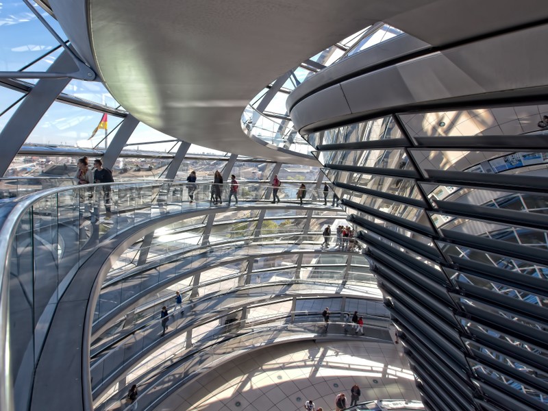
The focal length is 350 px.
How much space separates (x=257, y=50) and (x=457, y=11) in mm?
2164

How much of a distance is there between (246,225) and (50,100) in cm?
1448

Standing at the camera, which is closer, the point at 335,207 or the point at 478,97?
the point at 478,97

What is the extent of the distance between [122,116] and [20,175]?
394 cm

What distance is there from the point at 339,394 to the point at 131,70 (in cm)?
1497

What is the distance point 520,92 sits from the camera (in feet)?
8.32

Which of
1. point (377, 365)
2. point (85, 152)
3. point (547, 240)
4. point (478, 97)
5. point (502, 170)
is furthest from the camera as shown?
point (377, 365)

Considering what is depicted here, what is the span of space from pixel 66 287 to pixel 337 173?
4725 millimetres

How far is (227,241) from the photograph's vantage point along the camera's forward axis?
782 inches

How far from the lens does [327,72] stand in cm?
376

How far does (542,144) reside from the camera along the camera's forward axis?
8.96ft

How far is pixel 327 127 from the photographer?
5234 mm

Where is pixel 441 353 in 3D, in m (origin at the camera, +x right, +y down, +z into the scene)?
(3.13, 2.76, 6.52)

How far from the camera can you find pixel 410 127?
3.59m

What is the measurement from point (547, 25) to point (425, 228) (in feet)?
9.52

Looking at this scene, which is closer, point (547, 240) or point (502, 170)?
point (502, 170)

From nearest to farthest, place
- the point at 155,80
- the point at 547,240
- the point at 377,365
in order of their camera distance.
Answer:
the point at 547,240
the point at 155,80
the point at 377,365

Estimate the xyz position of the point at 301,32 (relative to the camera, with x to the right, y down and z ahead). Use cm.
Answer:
(25, -158, 319)

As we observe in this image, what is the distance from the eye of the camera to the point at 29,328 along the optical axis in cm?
256

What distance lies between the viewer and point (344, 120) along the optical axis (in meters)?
4.71

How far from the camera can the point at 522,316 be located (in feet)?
12.4

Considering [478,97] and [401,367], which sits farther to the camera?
[401,367]

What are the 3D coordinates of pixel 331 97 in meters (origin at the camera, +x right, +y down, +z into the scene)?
(0.65, -1.22, 3.93)
